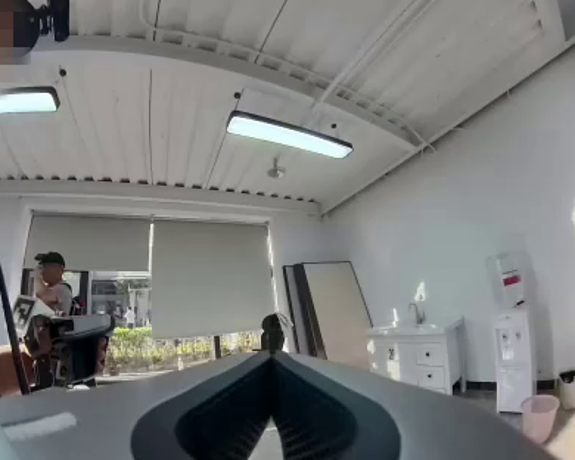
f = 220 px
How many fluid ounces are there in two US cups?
16 fluid ounces
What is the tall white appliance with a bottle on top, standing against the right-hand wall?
It is a water dispenser.
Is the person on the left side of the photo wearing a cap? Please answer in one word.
Yes
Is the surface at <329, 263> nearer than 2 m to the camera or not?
no
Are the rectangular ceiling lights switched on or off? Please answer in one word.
On
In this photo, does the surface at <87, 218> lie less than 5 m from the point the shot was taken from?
yes
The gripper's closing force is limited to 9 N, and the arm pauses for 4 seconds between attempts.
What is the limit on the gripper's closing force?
9 N
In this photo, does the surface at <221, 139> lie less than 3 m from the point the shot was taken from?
yes
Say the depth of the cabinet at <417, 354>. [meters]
1.94 m
